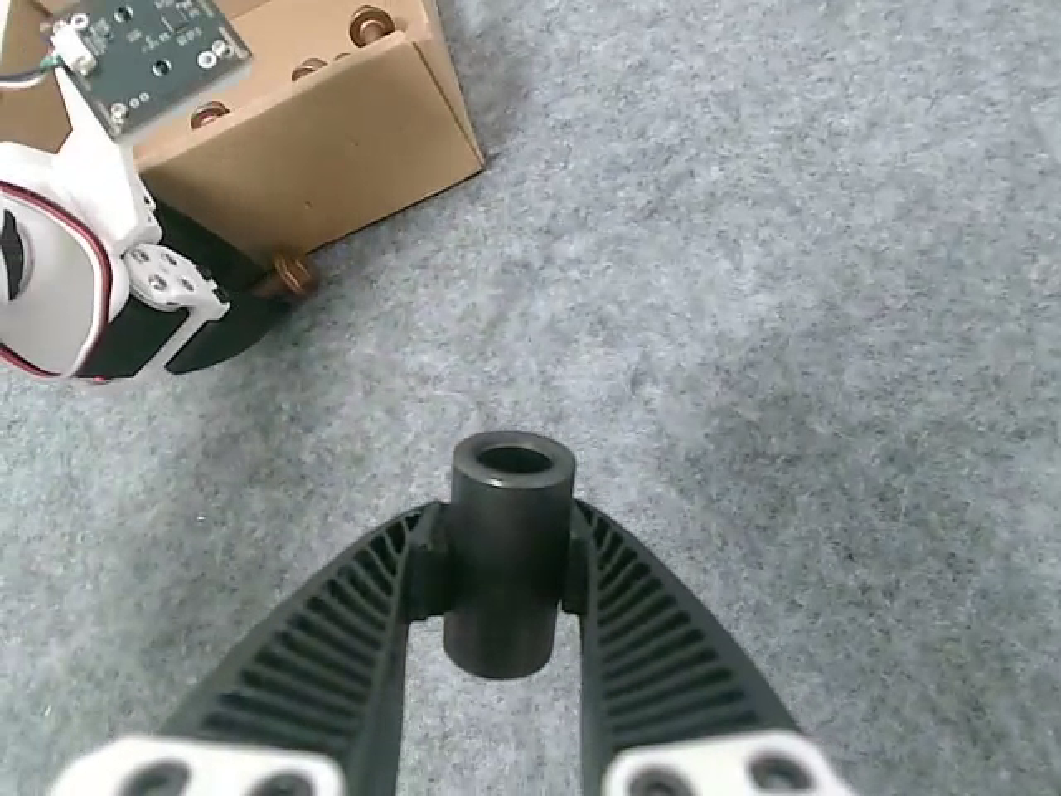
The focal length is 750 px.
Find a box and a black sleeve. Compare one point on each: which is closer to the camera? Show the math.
Box: pixel (314, 140), depth ≈ 26.6 cm
Black sleeve: pixel (513, 587), depth ≈ 11.9 cm
Compare the depths: 11.9 < 26.6
Closer: black sleeve
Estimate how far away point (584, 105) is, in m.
0.30
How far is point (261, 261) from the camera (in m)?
0.31
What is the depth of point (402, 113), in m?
0.27
